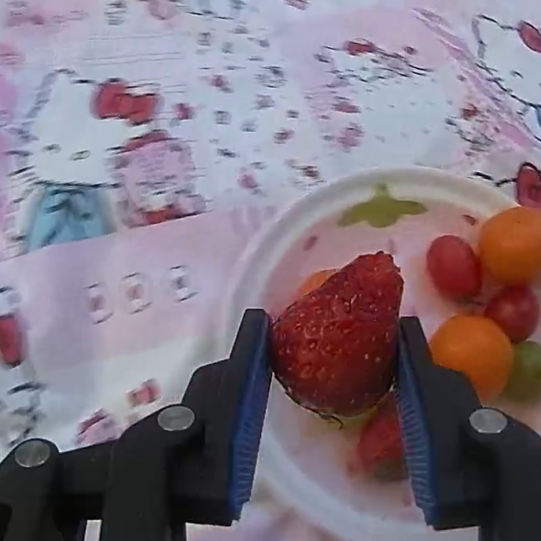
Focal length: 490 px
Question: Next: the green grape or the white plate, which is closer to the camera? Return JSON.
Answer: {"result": "white plate"}

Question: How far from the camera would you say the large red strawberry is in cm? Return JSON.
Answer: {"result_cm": 10.3}

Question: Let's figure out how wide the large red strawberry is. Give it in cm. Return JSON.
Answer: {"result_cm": 2.9}

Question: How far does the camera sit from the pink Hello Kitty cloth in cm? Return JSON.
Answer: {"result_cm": 31.7}

